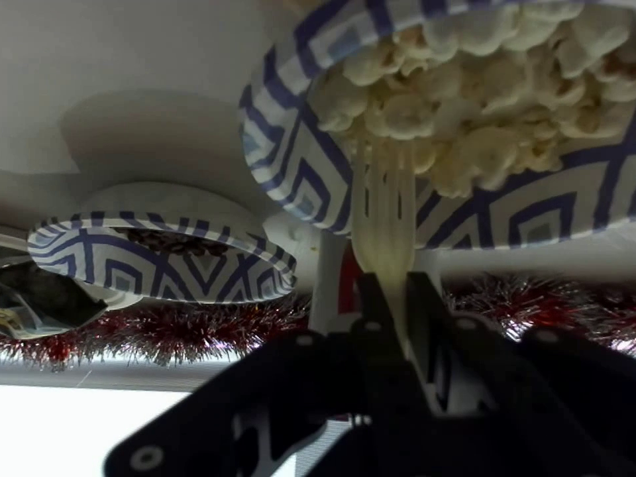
Question: Tell me if pixel (525, 395) is farther away than pixel (334, 95). Return a boolean.
Answer: False

Question: How far away does pixel (626, 210) sit from the point where this was shot?
Answer: 0.173 metres

Question: How much further from the lens than the white fork seen at (385, 232) is pixel (432, 225)?
Answer: 0.043 metres

Question: ok so pixel (373, 207) and pixel (421, 441), which one is further away from the camera in this shot
Answer: Pixel (373, 207)

Question: What is the true 3D distance from pixel (334, 95) to the white fork seen at (385, 232)?
Answer: 0.050 metres

Question: Distance of pixel (514, 93) from camera < 0.4 metres? Return a boolean.
Answer: True

Question: Any idea how far pixel (514, 93) is from pixel (525, 395)?
Answer: 0.100 metres

